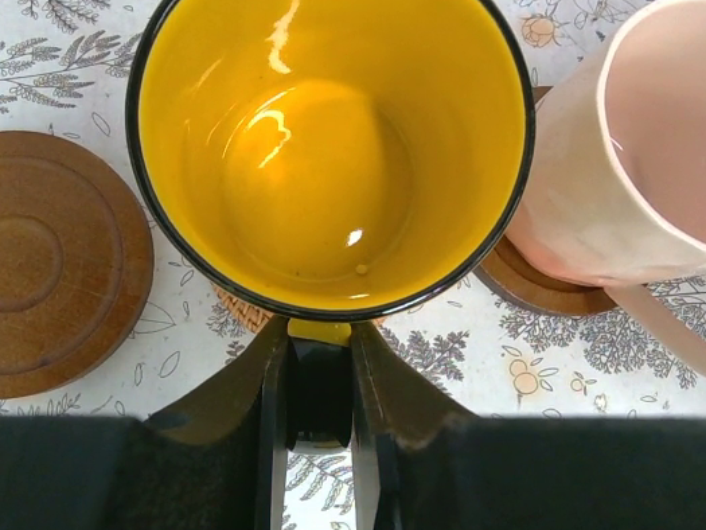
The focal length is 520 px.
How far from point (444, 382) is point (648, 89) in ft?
0.48

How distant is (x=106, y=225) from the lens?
0.21 meters

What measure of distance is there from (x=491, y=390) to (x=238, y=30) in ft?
0.59

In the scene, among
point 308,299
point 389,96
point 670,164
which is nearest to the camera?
point 308,299

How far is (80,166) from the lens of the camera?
21.2cm

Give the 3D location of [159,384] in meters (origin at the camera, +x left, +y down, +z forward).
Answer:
(0.080, 0.049, 0.214)

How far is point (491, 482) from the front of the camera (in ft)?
0.10

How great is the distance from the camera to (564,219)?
0.18 meters

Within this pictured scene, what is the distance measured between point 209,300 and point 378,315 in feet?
0.43

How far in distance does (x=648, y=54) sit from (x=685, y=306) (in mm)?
129

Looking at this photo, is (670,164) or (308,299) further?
(670,164)

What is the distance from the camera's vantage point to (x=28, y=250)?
8.14 inches

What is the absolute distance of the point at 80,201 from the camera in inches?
8.29

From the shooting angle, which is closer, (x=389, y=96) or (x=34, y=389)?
(x=389, y=96)

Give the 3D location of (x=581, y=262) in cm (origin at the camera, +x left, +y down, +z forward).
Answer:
(-8.5, -0.1, 19.7)

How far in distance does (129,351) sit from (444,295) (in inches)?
5.43

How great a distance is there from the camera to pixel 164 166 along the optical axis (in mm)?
114

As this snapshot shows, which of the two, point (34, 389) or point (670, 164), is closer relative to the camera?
point (34, 389)

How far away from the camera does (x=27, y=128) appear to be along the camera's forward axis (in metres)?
0.22

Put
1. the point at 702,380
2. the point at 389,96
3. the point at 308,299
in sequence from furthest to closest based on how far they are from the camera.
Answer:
the point at 702,380
the point at 389,96
the point at 308,299

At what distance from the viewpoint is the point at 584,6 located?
27.4 cm

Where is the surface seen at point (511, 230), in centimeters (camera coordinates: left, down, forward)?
(-6.7, -1.5, 22.5)

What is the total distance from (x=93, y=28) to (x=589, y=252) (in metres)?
0.23
